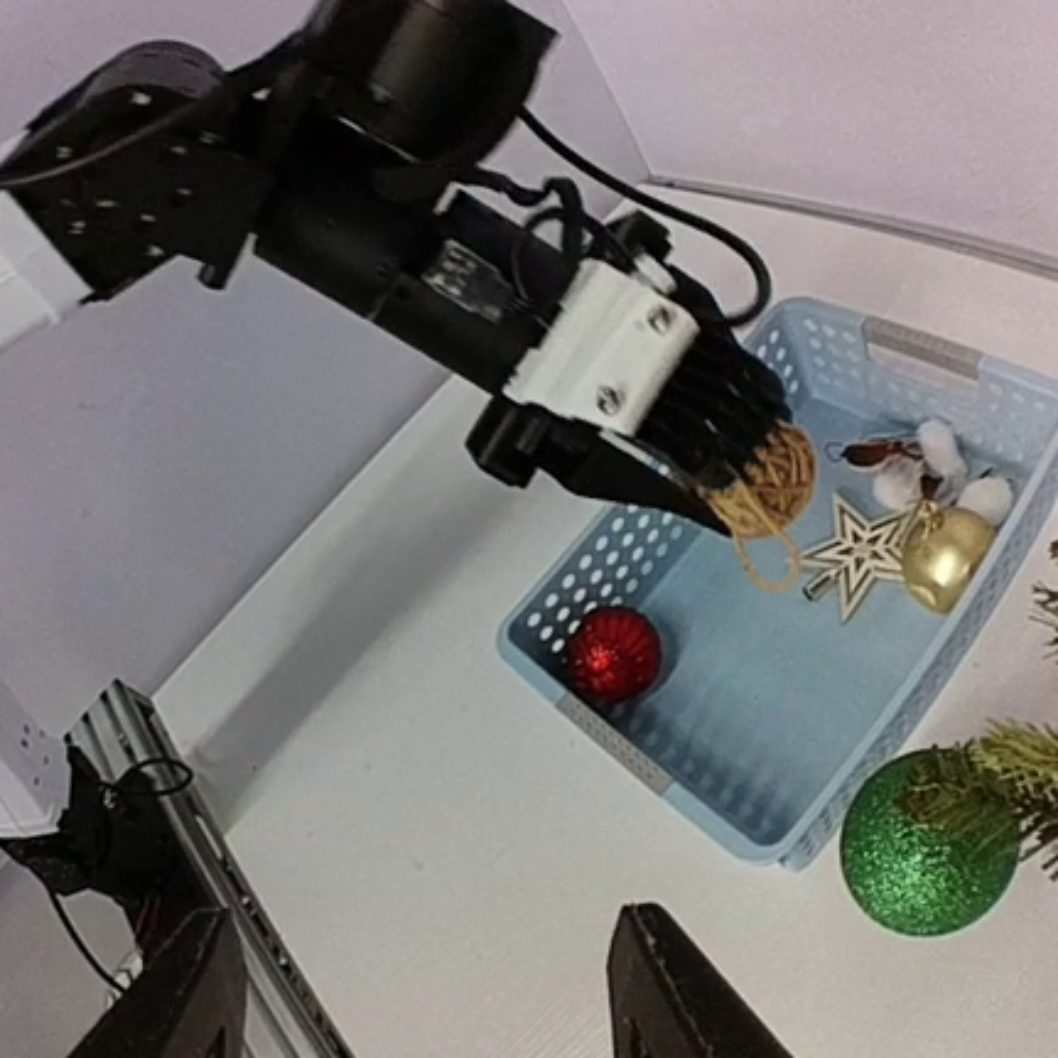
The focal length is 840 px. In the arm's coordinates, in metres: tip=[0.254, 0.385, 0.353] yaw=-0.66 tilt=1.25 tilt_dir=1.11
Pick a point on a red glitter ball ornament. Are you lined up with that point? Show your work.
Red glitter ball ornament: at (614, 646)
Where the gripper would land if lowered straight down: (811, 1048)
Offset right in the picture ≈ -0.056 m
Offset up in the picture ≈ 0.231 m
Picture right, in the arm's axes = (cos(yaw), sin(yaw)) = (cos(-0.66), sin(-0.66)) = (0.790, -0.613)
Picture up, in the arm's axes = (-sin(yaw), cos(yaw)) = (0.613, 0.790)
Move = offset right × picture right + offset up × picture up = -0.056 × (0.790, -0.613) + 0.231 × (0.613, 0.790) = (0.097, 0.217) m
Goal = tip + move = (0.254, 0.385) + (0.097, 0.217) = (0.351, 0.602) m
Length of the move = √(0.097² + 0.217²) = 0.238 m
Lined up (within 0.02 m)? 0.238 ≥ 0.02, so no
